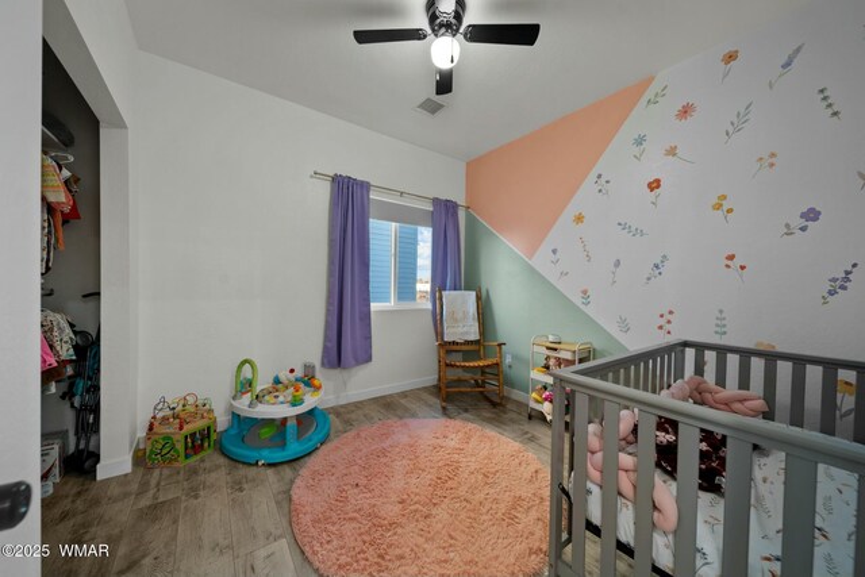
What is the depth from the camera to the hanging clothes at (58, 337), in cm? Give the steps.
Opposite edges: (45, 308), (63, 360)
Real size across the view ≈ 27.3 cm
Size in the image = √((63 - 45)² + (360 - 308)²) = 55 px
Focal length ≈ 310 px
Depth = focal length · real size / size in the image = 310 · 27.3 / 55 = 153.9 cm
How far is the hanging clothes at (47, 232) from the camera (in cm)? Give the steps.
Opposite edges: (42, 198), (42, 277)
Real size across the view ≈ 34.7 cm
Size in the image = 277 - 198 = 79 px
Depth = focal length · real size / size in the image = 310 · 34.7 / 79 = 136.2 cm
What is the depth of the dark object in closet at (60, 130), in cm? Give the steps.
Opposite edges: (41, 115), (74, 144)
Real size across the view ≈ 23.3 cm
Size in the image = √((74 - 41)² + (144 - 115)²) = 44 px
Depth = focal length · real size / size in the image = 310 · 23.3 / 44 = 164.2 cm
